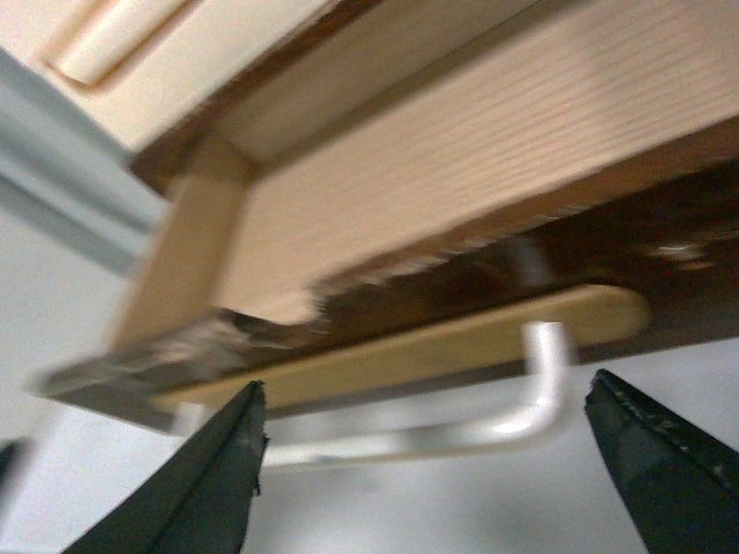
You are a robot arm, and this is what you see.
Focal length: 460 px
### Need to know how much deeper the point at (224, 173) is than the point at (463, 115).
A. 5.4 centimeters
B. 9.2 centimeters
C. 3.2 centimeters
B.

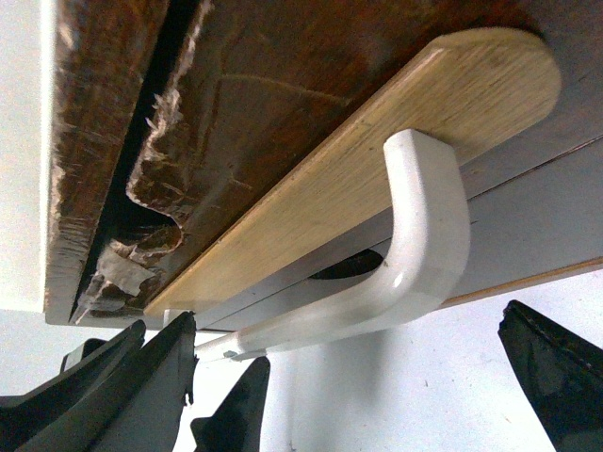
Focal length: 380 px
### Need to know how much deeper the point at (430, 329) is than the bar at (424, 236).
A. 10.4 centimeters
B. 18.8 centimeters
B.

